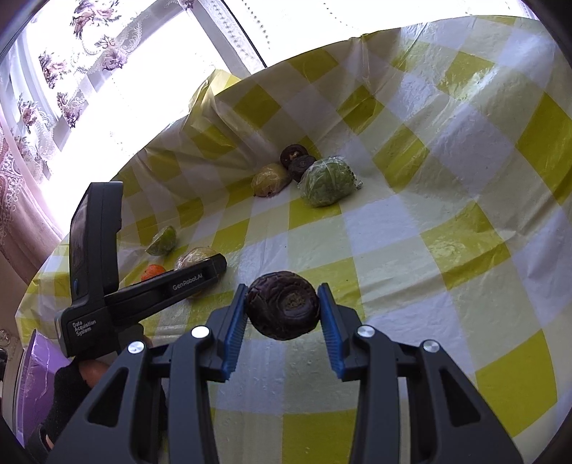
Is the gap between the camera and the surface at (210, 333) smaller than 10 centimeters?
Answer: yes
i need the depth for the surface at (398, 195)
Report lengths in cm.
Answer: 19.1 centimeters
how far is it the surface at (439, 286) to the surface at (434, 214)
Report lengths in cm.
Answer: 6.6 centimeters
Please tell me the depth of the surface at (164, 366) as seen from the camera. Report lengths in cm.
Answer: 6.0 centimeters
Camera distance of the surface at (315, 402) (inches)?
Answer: 4.0 inches
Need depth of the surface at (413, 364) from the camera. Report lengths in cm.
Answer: 6.0 centimeters
